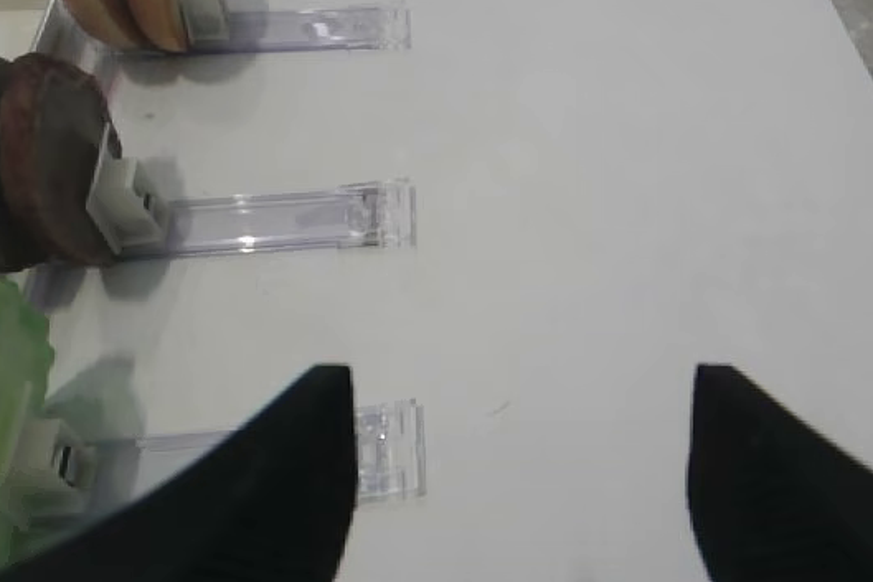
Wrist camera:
Sideways distance, fingertips to the patties at (x=50, y=177)?
(a) left 7.4 inches
(b) right 7.4 inches
-> (a) left 7.4 inches
Quick one: depth of the patties at (x=50, y=177)?
(a) 6.2 inches
(b) 12.8 inches
-> (b) 12.8 inches
